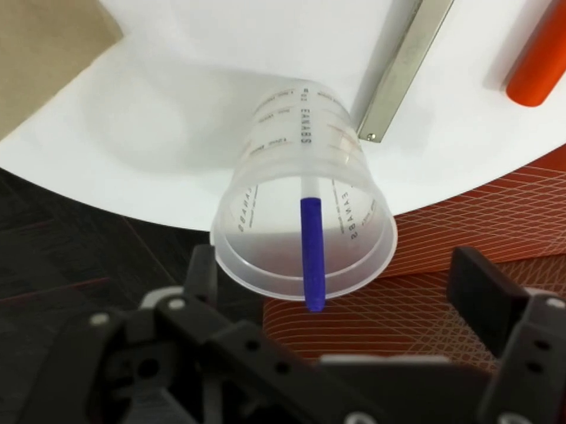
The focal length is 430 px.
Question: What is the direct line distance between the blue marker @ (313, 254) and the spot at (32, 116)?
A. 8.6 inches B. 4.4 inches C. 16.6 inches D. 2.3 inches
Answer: A

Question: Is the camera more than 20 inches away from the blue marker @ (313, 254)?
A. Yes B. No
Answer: B

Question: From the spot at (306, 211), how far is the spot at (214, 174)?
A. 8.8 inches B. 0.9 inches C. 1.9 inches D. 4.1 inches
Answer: D

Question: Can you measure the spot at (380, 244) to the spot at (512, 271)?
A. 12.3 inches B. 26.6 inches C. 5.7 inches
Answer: B

